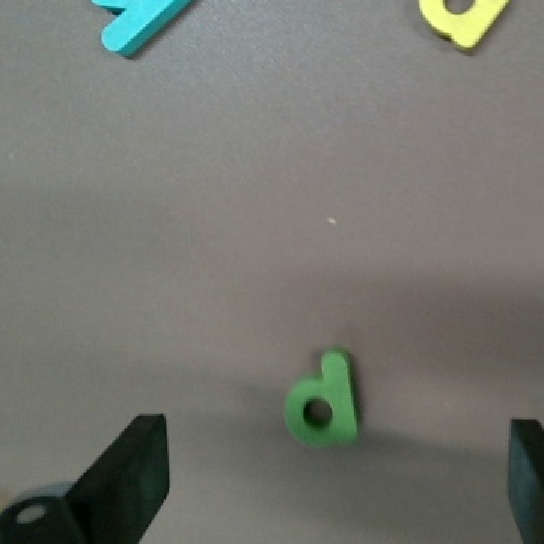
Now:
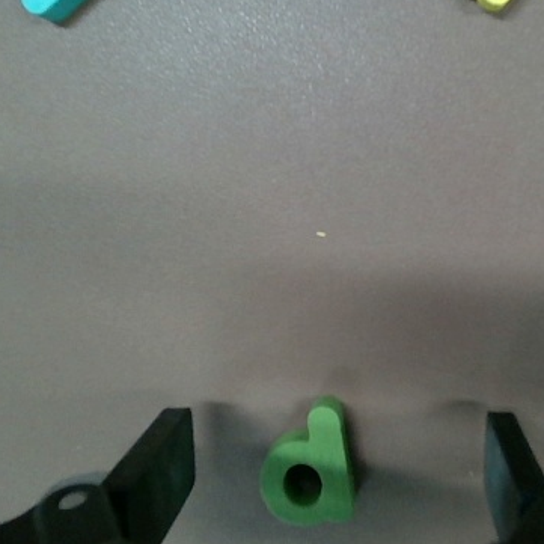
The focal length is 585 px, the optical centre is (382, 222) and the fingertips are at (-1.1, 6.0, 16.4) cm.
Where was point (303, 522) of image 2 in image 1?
[318, 443]
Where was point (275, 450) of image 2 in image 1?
[296, 386]
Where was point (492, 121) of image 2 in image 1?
[464, 134]
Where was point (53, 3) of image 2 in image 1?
[126, 43]
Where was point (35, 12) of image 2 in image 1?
[112, 50]
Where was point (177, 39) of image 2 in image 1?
[220, 70]
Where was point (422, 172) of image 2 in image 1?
[410, 173]
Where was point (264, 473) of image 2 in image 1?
[287, 404]
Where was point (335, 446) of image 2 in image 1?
[343, 386]
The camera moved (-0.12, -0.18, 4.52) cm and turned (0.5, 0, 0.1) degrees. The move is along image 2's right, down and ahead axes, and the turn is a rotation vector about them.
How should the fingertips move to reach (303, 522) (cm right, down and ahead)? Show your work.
Same point in image 1: (318, 443)
Lens distortion: small
Corrected for the turn = (318, 443) rotated by (-0.5, 0, -0.1) degrees = (318, 449)
Shift in y = 449 - 522 = -73 px
Pixels from centre = 449 - 222 = 227 px
Depth = (focal length * move down - pixels from centre * move ahead) / shift = (585 * (-0.18) - 227 * 4.52) / (-73) = (-105.3 - 1026.04) / (-73) = -1131.34 / (-73) = 15.5 cm
Right of the camera = (x - centre x) * depth / focal length = (303 - 382) * 15.5 / 585 = -2.1 cm
Down from the camera = (y - centre y) * depth / focal length = (522 - 222) * 15.5 / 585 = 7.9 cm
Offset = (right, down, depth) - fingertips = (-2.1, 7.9, 15.5) - (-1.1, 6.0, 16.4) = (-1.0, 1.9, -0.9) cm
Between the fingers? no
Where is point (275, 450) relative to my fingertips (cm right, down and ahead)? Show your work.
Same point in image 1: (296, 386)
Lens distortion: small
Corrected for the turn = (296, 386) rotated by (-0.5, 0, -0.1) degrees = (296, 392)
Shift in y = 392 - 450 = -58 px
Pixels from centre = 392 - 222 = 170 px
Depth = (focal length * move down - pixels from centre * move ahead) / shift = (585 * (-0.18) - 170 * 4.52) / (-58) = (-105.3 - 768.4) / (-58) = -873.7 / (-58) = 15.1 cm
Right of the camera = (x - centre x) * depth / focal length = (275 - 382) * 15.1 / 585 = -2.8 cm
Down from the camera = (y - centre y) * depth / focal length = (450 - 222) * 15.1 / 585 = 5.9 cm
Offset = (right, down, depth) - fingertips = (-2.8, 5.9, 15.1) - (-1.1, 6.0, 16.4) = (-1.7, -0.1, -1.3) cm
Between the fingers? yes
